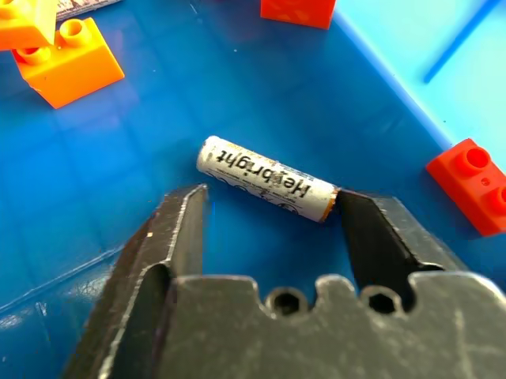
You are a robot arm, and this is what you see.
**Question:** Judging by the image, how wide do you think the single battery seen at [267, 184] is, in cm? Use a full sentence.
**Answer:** The estimated width of the single battery seen at [267, 184] is 1.3 cm.

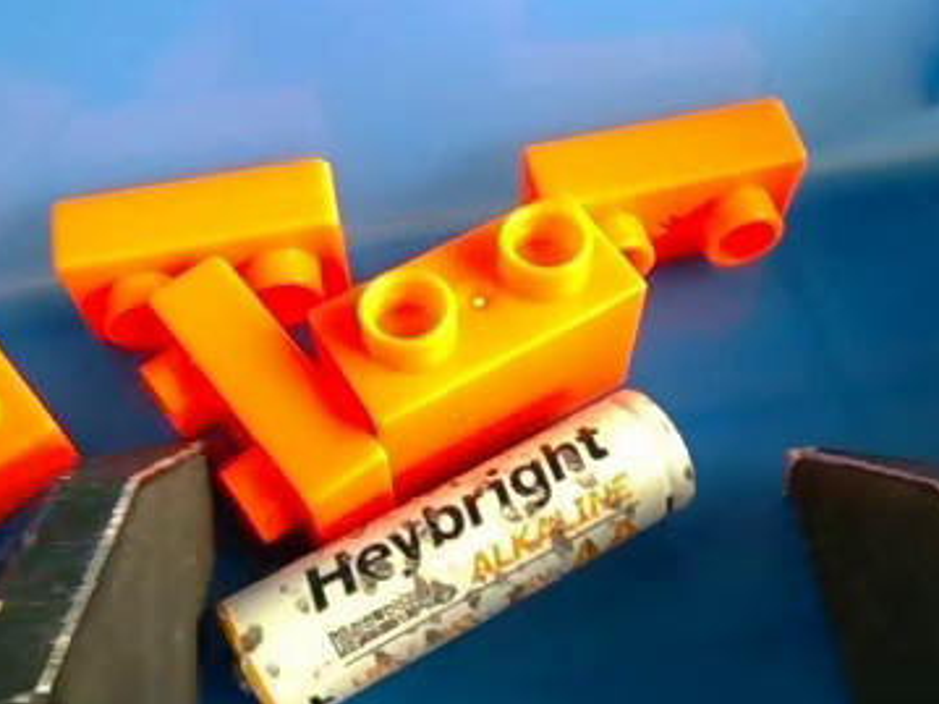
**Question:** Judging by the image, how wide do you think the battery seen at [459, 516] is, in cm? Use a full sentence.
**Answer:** The estimated width of the battery seen at [459, 516] is 1.4 cm.

